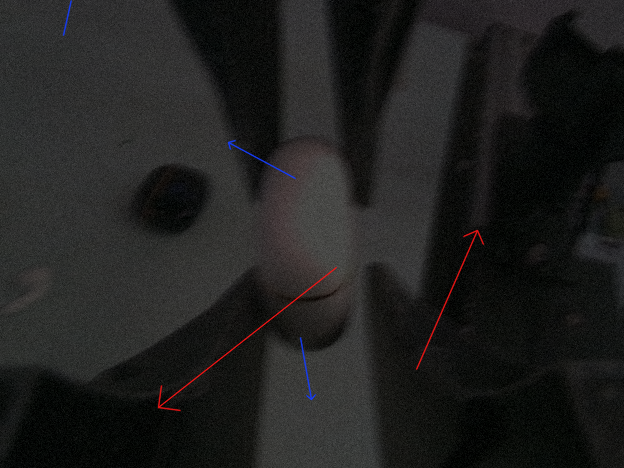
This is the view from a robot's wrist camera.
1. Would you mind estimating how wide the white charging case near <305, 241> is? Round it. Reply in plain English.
Just about 0.02 metres.
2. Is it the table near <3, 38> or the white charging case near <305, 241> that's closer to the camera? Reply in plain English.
The white charging case is closest.
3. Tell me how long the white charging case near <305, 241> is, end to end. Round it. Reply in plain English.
0.05 metres or so.
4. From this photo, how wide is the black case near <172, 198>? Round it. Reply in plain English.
I'd say 0.04 metres.
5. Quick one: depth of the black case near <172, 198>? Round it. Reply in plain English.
I'd say 0.34 metres.
